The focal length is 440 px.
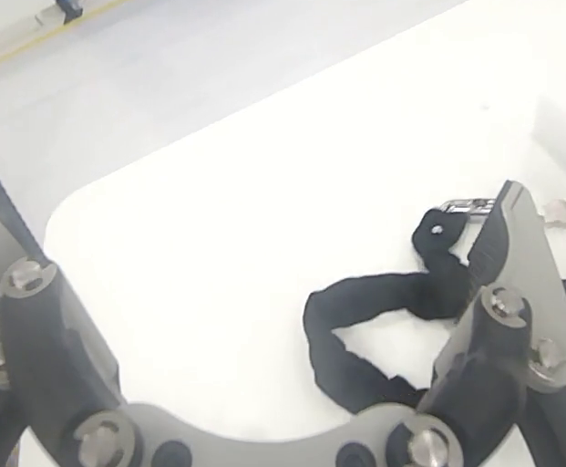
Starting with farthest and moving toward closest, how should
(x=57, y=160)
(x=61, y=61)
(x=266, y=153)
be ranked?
(x=61, y=61) → (x=57, y=160) → (x=266, y=153)

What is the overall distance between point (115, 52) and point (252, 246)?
222.7cm

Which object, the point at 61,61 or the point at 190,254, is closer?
the point at 190,254

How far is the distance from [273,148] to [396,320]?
0.244 metres

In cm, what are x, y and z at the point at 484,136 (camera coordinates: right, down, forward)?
(19.6, -9.3, 41.9)

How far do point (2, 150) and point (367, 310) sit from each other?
7.248ft

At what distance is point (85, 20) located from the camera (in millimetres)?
2677

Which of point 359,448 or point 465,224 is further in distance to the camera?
point 465,224

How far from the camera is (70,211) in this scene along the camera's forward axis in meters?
0.560

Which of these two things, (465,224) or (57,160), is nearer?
(465,224)

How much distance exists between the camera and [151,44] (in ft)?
7.053

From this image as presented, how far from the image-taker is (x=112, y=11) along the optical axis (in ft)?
8.570

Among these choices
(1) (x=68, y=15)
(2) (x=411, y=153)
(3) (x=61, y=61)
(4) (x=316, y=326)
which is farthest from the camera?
(1) (x=68, y=15)

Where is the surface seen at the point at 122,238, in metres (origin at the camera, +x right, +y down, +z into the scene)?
(-0.185, 0.006, 0.504)

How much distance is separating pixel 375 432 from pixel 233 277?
36.2 cm

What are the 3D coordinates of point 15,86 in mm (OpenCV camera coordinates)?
(-1597, -861, 2416)

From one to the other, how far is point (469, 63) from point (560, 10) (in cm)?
13.3

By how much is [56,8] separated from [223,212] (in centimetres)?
309.8

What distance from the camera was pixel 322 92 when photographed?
0.528 meters

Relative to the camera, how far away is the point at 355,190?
0.435 m

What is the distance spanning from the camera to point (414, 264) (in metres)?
0.374

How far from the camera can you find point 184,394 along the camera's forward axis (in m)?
0.382

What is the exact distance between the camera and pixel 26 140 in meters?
1.976
